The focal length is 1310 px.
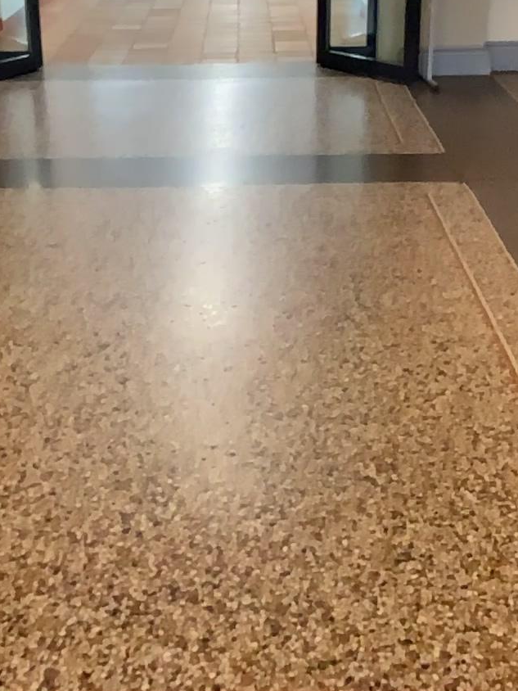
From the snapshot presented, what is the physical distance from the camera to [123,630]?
100 inches

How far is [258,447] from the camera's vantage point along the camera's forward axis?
3292 millimetres

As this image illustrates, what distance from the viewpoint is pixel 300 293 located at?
4317 millimetres

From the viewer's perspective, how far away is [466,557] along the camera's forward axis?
2797 millimetres

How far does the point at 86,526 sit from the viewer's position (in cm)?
292

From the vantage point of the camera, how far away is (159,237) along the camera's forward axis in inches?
191

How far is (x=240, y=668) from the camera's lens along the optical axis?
7.99 ft
